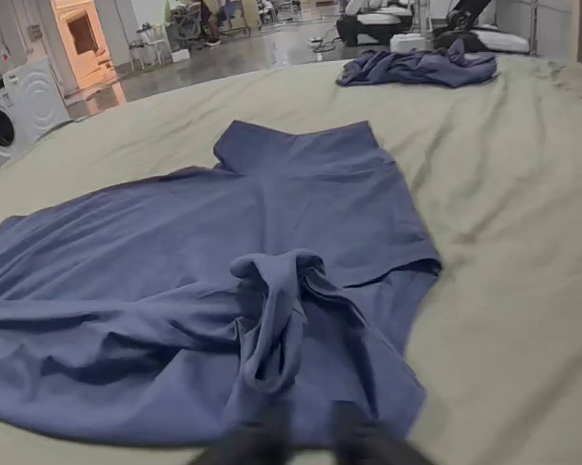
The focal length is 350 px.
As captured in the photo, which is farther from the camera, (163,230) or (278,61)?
(278,61)

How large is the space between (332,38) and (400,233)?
4523 millimetres

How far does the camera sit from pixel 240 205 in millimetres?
366

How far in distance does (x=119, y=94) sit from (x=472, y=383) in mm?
5515

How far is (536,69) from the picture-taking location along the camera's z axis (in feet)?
2.366

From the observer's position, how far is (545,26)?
7.464 feet

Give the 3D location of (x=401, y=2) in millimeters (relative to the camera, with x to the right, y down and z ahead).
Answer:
(1391, -3043, 3895)

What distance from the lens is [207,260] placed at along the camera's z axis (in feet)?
1.008

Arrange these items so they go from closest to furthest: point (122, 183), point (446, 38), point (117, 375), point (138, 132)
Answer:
point (117, 375), point (122, 183), point (138, 132), point (446, 38)

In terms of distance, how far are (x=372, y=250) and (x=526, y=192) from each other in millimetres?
190

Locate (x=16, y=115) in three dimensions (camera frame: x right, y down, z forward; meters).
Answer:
(-2.131, -0.949, 2.138)

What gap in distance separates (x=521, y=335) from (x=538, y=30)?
12.011 ft

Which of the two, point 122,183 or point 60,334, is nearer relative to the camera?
point 60,334

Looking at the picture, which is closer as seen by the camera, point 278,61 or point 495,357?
point 495,357

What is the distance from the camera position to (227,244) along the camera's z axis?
321mm

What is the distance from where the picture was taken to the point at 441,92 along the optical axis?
59.6 cm

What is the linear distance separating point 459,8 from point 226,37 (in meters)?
5.477

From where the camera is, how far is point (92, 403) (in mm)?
205

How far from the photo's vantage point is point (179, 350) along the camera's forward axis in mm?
216

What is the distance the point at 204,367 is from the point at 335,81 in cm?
68.0

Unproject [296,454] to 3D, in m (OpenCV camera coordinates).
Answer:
(0.002, 0.119, 0.166)

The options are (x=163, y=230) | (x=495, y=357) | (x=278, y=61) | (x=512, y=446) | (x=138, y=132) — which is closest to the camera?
(x=512, y=446)

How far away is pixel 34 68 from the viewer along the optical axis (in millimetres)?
2248
